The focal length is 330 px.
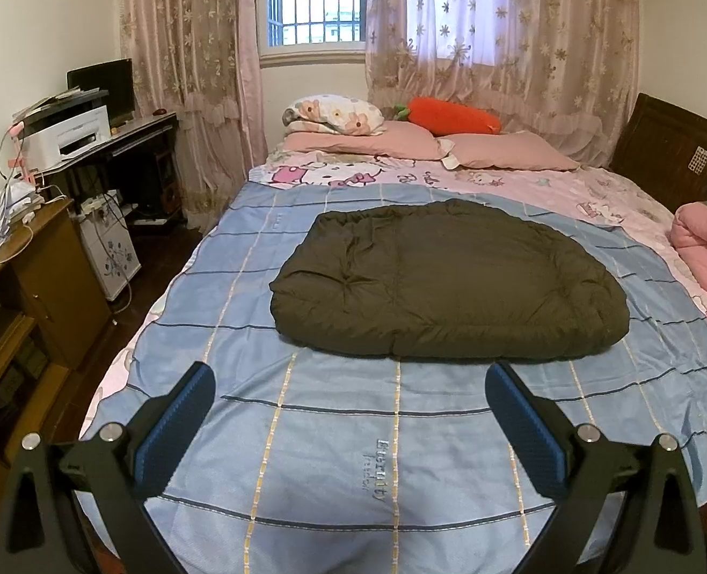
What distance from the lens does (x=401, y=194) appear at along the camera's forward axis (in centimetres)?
93.3

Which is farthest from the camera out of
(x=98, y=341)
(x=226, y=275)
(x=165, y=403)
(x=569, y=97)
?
(x=569, y=97)

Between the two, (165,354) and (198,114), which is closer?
(165,354)

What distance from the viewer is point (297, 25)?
1384mm

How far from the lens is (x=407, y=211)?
0.573 m

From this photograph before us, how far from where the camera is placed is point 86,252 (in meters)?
1.025

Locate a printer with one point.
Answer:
(69, 135)

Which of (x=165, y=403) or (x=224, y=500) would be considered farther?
(x=224, y=500)

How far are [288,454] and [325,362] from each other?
0.507 ft

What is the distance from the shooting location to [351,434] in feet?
1.274

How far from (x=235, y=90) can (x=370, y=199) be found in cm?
107.5

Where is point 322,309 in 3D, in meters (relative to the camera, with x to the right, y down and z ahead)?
(-0.042, 0.031, 0.455)

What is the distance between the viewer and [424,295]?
0.450m

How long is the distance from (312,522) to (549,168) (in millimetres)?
1560

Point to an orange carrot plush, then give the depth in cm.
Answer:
[456, 116], 137.9 cm

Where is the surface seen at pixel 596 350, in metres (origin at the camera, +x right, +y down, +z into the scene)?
(0.428, 0.117, 0.459)

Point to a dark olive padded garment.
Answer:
[448, 282]

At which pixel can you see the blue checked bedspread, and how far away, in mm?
(338, 443), 377 mm

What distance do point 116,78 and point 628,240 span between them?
248.0cm

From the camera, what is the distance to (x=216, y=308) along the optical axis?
1.844ft

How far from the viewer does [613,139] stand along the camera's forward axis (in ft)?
4.481
